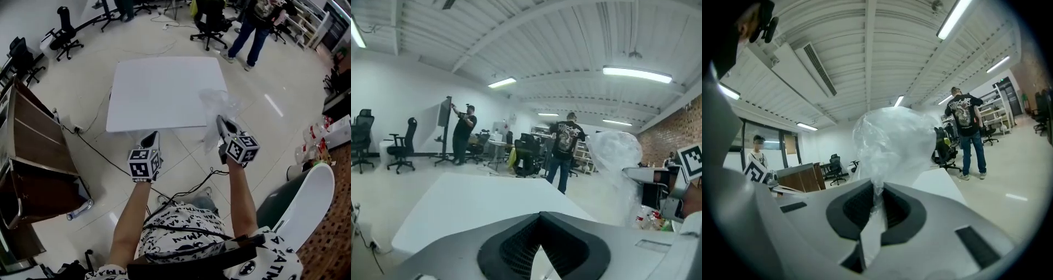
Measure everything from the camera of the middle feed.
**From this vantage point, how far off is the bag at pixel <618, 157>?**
21 cm

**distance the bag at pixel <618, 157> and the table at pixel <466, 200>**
59 cm

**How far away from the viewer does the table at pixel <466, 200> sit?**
43 cm

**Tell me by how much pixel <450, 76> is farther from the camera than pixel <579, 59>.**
103 cm

